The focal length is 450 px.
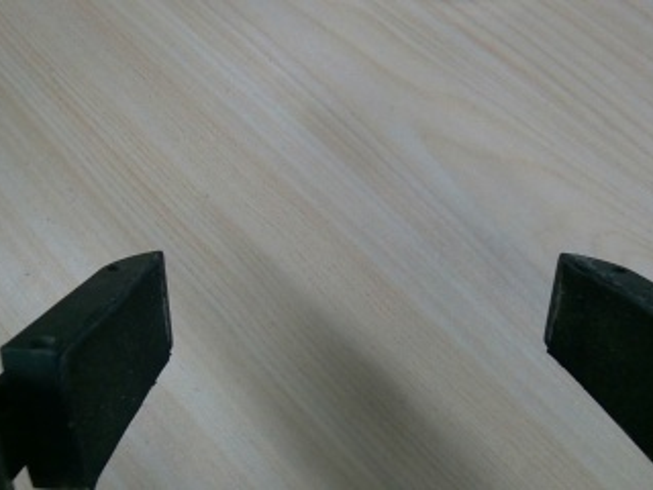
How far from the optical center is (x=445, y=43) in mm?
190

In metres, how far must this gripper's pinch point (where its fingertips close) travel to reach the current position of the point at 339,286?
0.049

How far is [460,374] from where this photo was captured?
6.05 inches

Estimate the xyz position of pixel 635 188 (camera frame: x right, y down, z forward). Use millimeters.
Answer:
(121, -22, 174)

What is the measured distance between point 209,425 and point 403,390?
0.217 ft

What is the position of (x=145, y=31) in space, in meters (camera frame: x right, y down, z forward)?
(-0.078, -0.092, 0.188)

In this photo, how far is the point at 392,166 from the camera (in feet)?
0.571

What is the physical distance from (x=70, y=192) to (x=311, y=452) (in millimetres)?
130

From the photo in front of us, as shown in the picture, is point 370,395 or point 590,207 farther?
point 590,207

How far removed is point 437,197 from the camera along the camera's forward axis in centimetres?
17.1

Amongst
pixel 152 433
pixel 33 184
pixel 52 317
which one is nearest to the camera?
pixel 52 317

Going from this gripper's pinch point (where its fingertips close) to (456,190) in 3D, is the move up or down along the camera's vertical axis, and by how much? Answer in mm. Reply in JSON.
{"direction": "up", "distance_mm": 27}

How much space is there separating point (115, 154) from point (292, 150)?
2.75 inches

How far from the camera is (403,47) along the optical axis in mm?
189

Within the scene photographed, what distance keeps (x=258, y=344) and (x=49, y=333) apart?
0.313ft

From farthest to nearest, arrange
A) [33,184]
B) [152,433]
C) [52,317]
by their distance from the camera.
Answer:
1. [33,184]
2. [152,433]
3. [52,317]

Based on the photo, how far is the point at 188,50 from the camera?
18.6 centimetres

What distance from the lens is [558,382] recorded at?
15.4 cm

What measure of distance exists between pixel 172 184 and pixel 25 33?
9.9 centimetres

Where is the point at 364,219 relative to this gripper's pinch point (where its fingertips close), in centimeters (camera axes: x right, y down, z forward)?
(0.7, -1.6, 5.5)

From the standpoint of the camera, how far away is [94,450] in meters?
0.067

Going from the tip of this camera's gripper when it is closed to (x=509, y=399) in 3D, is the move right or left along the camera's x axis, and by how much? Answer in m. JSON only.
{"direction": "right", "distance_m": 0.055}

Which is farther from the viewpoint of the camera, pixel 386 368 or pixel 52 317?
pixel 386 368

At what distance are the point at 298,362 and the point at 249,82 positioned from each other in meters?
0.114

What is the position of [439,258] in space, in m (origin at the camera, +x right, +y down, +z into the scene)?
(0.042, 0.005, 0.165)

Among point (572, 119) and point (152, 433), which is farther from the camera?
point (572, 119)

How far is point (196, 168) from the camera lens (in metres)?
0.172
